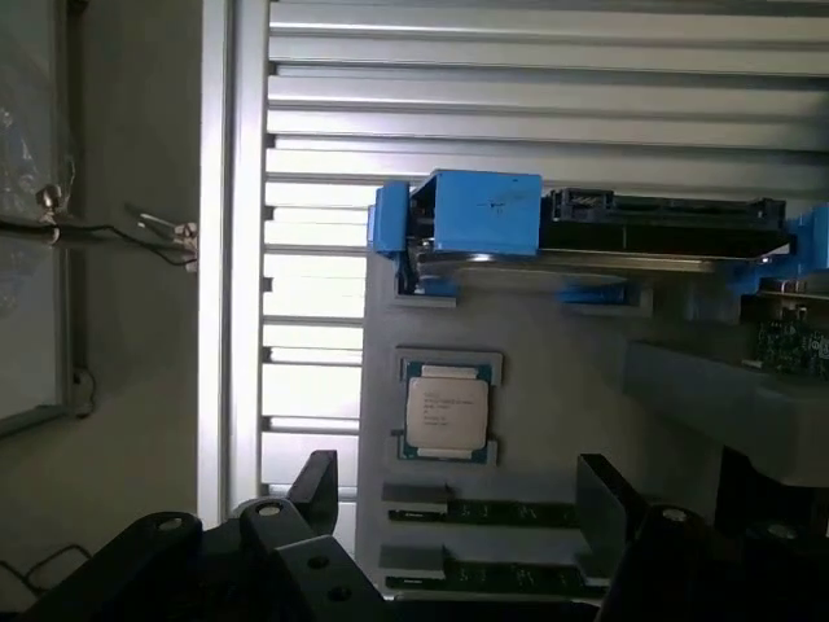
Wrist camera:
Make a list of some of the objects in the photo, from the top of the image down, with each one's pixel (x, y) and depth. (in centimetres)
green circuit board: [790, 346], 23.3 cm
green circuit board: [464, 512], 27.1 cm
green circuit board: [567, 582], 27.3 cm

